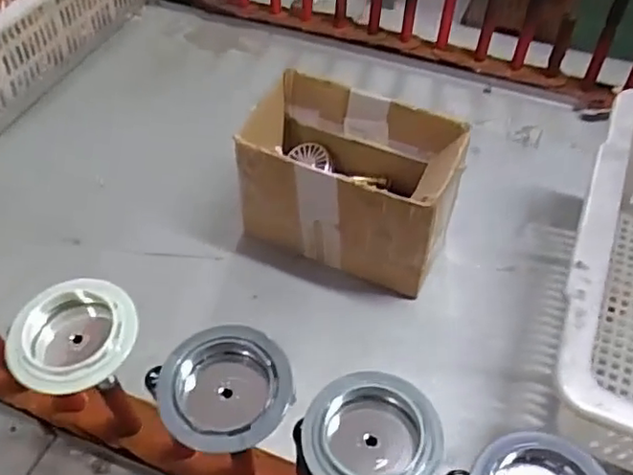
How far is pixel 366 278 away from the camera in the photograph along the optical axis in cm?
66.4

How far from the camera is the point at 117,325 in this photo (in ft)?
1.333

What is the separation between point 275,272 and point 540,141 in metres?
0.393

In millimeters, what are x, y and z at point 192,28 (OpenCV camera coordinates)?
(-191, -321, 958)

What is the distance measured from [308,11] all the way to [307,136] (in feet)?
1.002

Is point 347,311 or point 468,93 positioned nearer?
point 347,311

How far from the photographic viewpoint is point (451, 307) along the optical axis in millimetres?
656

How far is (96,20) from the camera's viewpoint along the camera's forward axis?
912 mm

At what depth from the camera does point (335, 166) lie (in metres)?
0.719

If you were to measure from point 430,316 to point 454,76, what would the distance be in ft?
1.303

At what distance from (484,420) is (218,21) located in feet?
2.302

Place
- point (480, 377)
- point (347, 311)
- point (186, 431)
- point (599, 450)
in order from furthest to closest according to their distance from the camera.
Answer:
point (347, 311) > point (480, 377) > point (599, 450) > point (186, 431)

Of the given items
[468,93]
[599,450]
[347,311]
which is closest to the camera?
[599,450]

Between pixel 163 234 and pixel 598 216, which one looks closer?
pixel 598 216

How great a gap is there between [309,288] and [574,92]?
0.462 metres

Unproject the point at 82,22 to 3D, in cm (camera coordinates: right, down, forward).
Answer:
(-33.1, -30.5, 88.6)

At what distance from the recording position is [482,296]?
2.185 ft

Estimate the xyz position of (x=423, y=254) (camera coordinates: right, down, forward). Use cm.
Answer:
(10.2, 1.6, 59.6)

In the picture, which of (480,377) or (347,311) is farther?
(347,311)

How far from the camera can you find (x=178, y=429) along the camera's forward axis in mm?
365

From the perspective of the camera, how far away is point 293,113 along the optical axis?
694 mm

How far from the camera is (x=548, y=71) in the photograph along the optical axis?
2.817 ft

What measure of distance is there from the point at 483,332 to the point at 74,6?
2.250 ft
